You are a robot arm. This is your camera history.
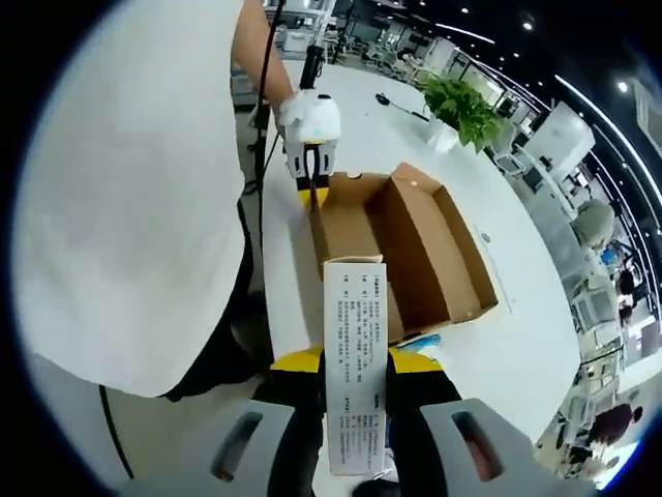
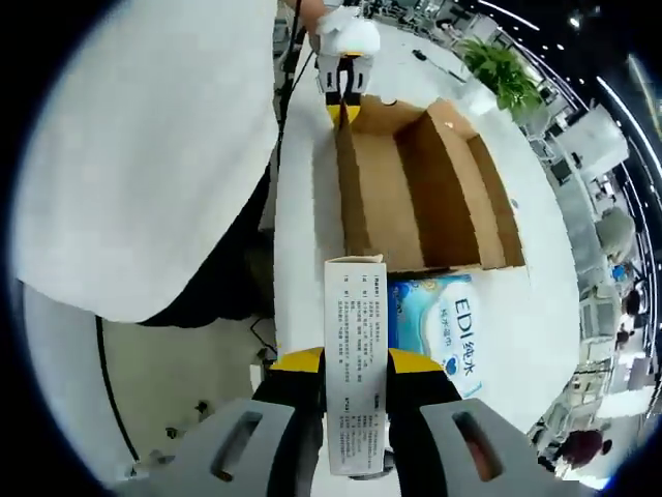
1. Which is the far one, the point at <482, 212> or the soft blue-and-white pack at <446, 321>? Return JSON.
{"result": "point at <482, 212>"}
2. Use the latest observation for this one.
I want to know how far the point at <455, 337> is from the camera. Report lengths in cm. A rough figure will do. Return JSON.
{"result_cm": 17}
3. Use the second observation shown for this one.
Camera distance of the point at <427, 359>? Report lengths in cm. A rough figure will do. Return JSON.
{"result_cm": 9}
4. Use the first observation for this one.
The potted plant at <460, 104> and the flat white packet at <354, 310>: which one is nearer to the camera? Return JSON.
{"result": "flat white packet"}
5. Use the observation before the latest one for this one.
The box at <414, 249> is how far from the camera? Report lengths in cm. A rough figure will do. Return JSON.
{"result_cm": 36}
